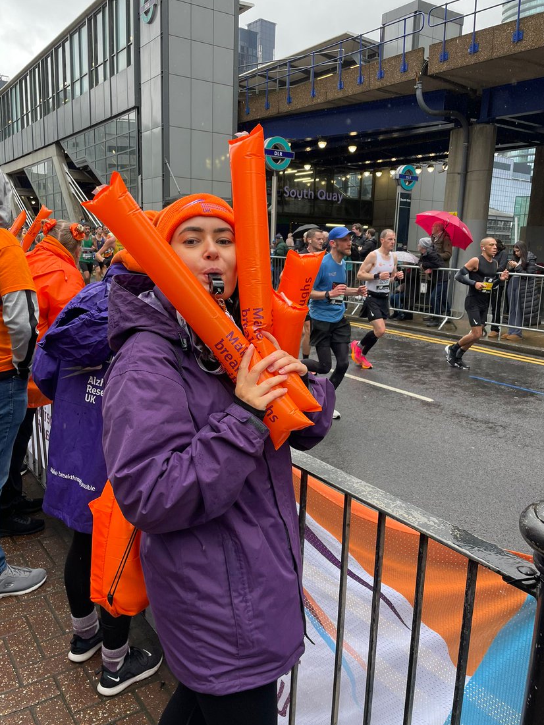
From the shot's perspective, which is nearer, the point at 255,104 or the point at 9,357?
the point at 9,357

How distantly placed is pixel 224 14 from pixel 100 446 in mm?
24178

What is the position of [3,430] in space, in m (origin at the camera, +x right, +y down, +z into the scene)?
(-1.37, 0.35, 2.87)

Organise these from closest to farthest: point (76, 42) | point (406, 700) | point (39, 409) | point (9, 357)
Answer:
1. point (406, 700)
2. point (9, 357)
3. point (39, 409)
4. point (76, 42)

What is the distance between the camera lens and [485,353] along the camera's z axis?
10423 millimetres

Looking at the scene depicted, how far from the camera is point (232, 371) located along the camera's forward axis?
54.7 inches

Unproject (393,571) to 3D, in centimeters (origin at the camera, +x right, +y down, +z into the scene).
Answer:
(47, 81, 221)

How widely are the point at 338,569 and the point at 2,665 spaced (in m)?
1.60

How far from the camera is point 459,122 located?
1693 centimetres

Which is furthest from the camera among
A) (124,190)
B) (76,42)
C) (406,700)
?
(76,42)

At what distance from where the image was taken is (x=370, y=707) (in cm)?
175

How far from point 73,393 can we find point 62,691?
1.26 m

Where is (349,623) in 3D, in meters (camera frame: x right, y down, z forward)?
(0.30, 1.00, 2.17)

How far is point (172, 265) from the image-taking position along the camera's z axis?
1.36 meters

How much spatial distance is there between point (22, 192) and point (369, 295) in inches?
1475

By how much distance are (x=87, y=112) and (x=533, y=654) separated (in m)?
29.9

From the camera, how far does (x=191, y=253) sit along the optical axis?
1507mm

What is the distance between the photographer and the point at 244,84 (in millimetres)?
25964

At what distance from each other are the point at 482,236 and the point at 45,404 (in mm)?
15779

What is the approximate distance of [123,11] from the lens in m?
23.3

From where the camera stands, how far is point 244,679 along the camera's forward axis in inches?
54.4

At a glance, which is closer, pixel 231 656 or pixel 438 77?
pixel 231 656

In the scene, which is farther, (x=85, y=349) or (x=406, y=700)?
(x=85, y=349)
